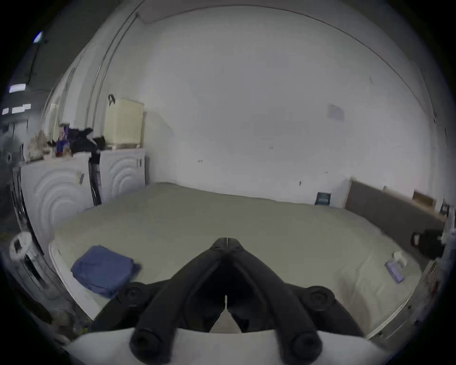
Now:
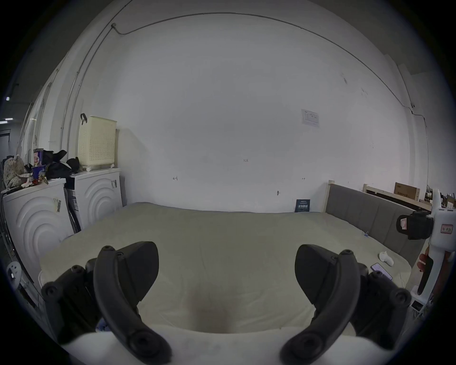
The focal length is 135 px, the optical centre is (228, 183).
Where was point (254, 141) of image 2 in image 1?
[280, 130]
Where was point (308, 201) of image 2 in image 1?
[328, 195]
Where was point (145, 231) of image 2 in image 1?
[167, 206]
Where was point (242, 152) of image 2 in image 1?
[268, 139]
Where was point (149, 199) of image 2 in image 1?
[173, 180]
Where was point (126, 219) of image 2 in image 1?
[149, 195]
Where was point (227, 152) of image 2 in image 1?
[253, 138]
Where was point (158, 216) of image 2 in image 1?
[181, 194]
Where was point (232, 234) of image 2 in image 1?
[254, 216]
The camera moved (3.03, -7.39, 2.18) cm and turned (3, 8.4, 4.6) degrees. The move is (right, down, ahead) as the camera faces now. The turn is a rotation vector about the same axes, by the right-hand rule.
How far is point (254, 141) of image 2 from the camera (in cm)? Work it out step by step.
Same point in image 1: (280, 130)
Lens distortion: too large to triangulate
Depth ≈ 115.2 cm
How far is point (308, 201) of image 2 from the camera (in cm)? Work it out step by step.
Same point in image 1: (328, 195)
Lens distortion: too large to triangulate
Depth ≈ 124.7 cm
